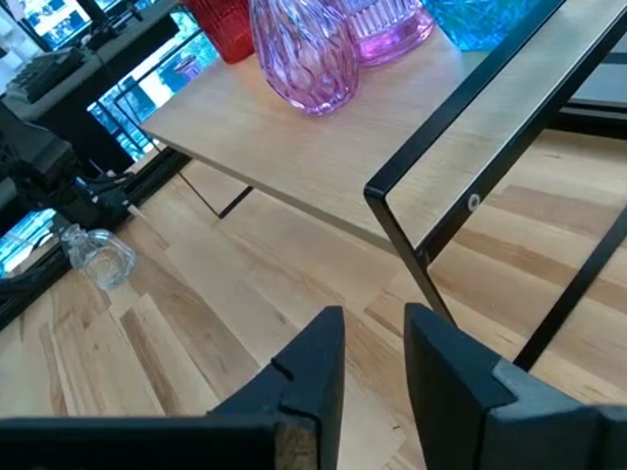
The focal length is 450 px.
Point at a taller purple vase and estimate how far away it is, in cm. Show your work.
Location: (303, 41)
Edges: (259, 57), (356, 57)
Apparent size = 356 - 259 = 97 px
Actual size ≈ 5.8 cm
Distance from the camera = focal length · actual size / apparent size = 450 · 5.8 / 97 = 26.9 cm
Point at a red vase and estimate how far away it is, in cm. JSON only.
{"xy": [215, 21], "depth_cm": 42.5}
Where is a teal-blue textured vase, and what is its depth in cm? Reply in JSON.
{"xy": [477, 22], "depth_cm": 22.8}
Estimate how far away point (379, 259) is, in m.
0.388
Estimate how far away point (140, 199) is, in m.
0.711
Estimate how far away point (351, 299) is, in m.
0.374
